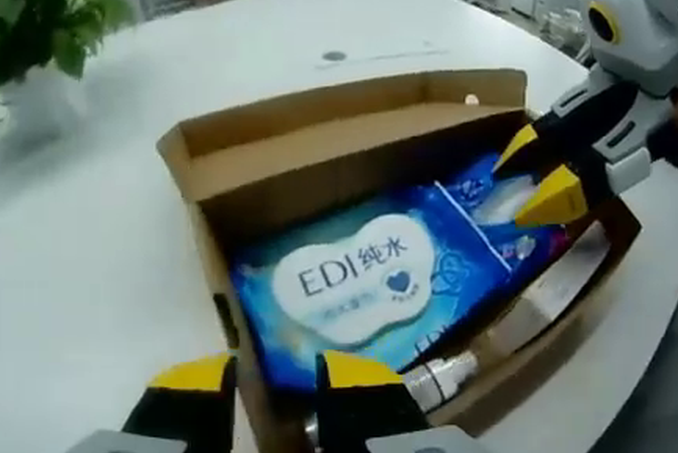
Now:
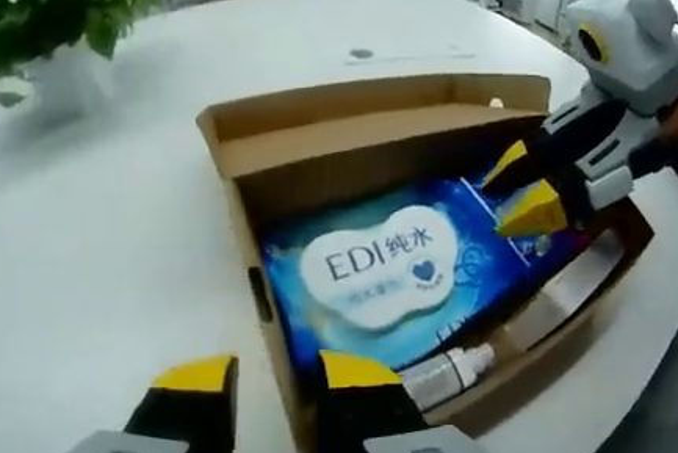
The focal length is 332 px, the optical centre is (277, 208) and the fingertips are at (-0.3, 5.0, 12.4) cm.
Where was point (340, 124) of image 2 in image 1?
[311, 133]
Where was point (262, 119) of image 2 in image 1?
[231, 133]
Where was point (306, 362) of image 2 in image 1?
[281, 381]
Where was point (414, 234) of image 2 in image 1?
[387, 244]
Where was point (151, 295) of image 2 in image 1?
[125, 317]
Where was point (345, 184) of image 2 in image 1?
[315, 196]
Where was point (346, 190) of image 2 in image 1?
[317, 202]
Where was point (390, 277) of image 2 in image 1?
[364, 290]
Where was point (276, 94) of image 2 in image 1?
[245, 106]
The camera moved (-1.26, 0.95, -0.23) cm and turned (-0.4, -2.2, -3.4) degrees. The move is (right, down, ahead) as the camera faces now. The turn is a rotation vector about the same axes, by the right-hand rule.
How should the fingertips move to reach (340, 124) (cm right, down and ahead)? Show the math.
Same point in image 1: (311, 133)
Lens distortion: too large to triangulate
Depth ≈ 31.2 cm
Right of the camera ≈ 6.2 cm
Down from the camera ≈ -8.2 cm
From the fingertips = (right, down, depth) - fingertips = (6.2, -8.2, 31.2) - (-0.3, 5.0, 12.4) = (6.5, -13.2, 18.8) cm
Between the fingers? no
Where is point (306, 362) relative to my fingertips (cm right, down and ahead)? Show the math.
Same point in image 1: (281, 381)
Lens distortion: too large to triangulate
Depth ≈ 16.0 cm
Right of the camera ≈ 1.5 cm
Down from the camera ≈ 8.1 cm
From the fingertips = (right, down, depth) - fingertips = (1.5, 8.1, 16.0) - (-0.3, 5.0, 12.4) = (1.8, 3.1, 3.6) cm
Between the fingers? no
